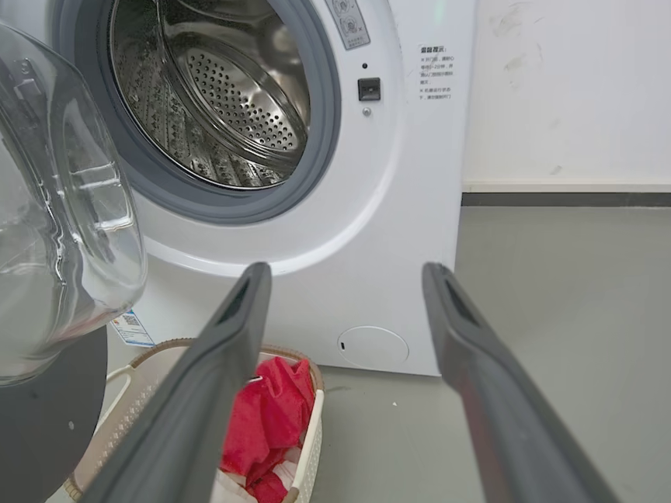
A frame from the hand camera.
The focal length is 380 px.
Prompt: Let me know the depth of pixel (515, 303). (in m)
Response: 0.782 m.

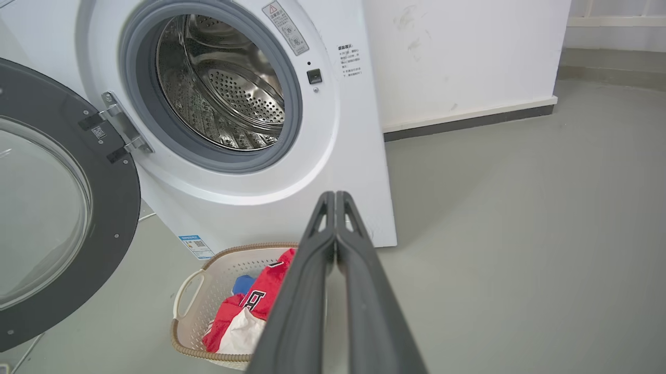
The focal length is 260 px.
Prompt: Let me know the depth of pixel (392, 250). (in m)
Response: 0.704 m.

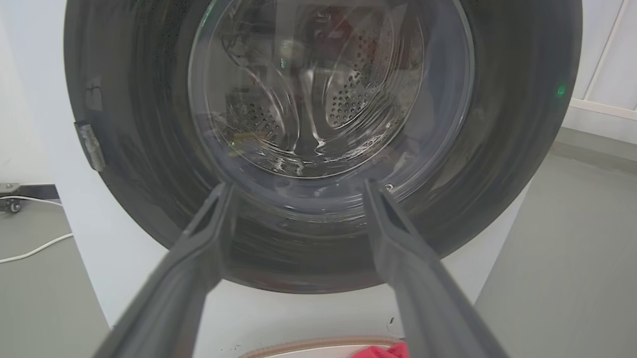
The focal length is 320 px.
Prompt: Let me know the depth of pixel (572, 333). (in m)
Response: 0.665 m.

